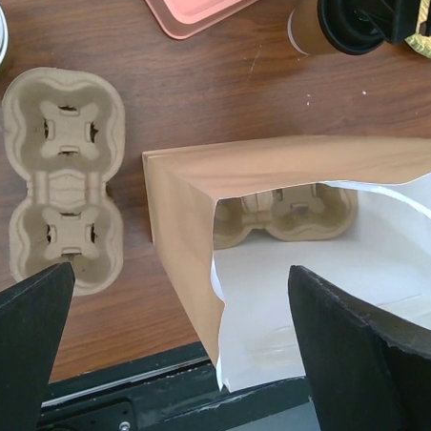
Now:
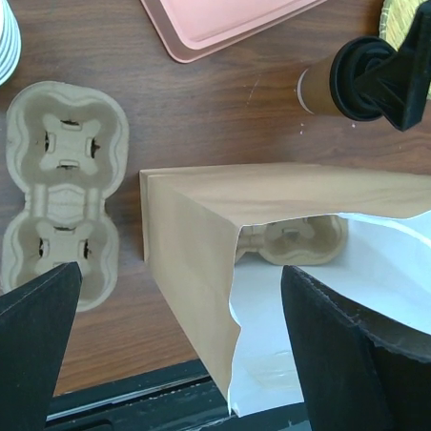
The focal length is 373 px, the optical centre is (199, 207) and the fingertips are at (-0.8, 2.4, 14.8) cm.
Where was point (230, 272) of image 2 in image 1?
[211, 246]
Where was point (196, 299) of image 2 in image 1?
[190, 277]
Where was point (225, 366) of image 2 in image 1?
[215, 343]
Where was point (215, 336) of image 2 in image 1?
[208, 313]
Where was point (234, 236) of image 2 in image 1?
[211, 208]
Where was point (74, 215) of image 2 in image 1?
[76, 200]
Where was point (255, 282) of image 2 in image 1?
[260, 261]
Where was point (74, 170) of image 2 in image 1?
[75, 155]
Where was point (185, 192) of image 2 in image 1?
[173, 169]
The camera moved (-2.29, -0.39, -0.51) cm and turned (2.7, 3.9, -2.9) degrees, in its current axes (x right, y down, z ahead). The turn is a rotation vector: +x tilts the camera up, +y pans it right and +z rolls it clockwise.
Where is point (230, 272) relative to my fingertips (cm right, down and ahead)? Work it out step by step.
Same point in image 1: (211, 246)
Lens distortion: small
Corrected for the turn = (211, 246) rotated by (-2.7, -3.9, 2.9) degrees = (183, 264)
Parallax in x = 183 - 230 = -47 px
Pixels from centre = 183 - 199 = -16 px
Depth = (focal length * move right - pixels from centre * move ahead) / parallax = (373 * (-2.29) - (-16) * (-0.51)) / (-47) = (-854.17 - 8.16) / (-47) = -862.33 / (-47) = 18.3 cm
Right of the camera = (x - centre x) * depth / focal length = (230 - 199) * 18.3 / 373 = 1.5 cm
Down from the camera = (y - centre y) * depth / focal length = (272 - 207) * 18.3 / 373 = 3.2 cm
From the fingertips = (right, down, depth) - fingertips = (1.5, 3.2, 18.3) - (-0.8, 2.4, 14.8) = (2.3, 0.8, 3.5) cm
Would closing now pinch that exact spot? no
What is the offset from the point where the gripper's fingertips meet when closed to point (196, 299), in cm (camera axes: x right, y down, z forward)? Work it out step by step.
Same point in image 1: (190, 277)
Lens distortion: small
Corrected for the turn = (190, 277) rotated by (-2.7, -3.9, 2.9) degrees = (160, 295)
Parallax in x = 160 - 196 = -36 px
Pixels from centre = 160 - 199 = -39 px
Depth = (focal length * move right - pixels from centre * move ahead) / parallax = (373 * (-2.29) - (-39) * (-0.51)) / (-36) = (-854.17 - 19.89) / (-36) = -874.06 / (-36) = 24.3 cm
Right of the camera = (x - centre x) * depth / focal length = (196 - 199) * 24.3 / 373 = -0.2 cm
Down from the camera = (y - centre y) * depth / focal length = (299 - 207) * 24.3 / 373 = 6.0 cm
From the fingertips = (right, down, depth) - fingertips = (-0.2, 6.0, 24.3) - (-0.8, 2.4, 14.8) = (0.6, 3.6, 9.5) cm
Would closing now pinch that exact spot? no
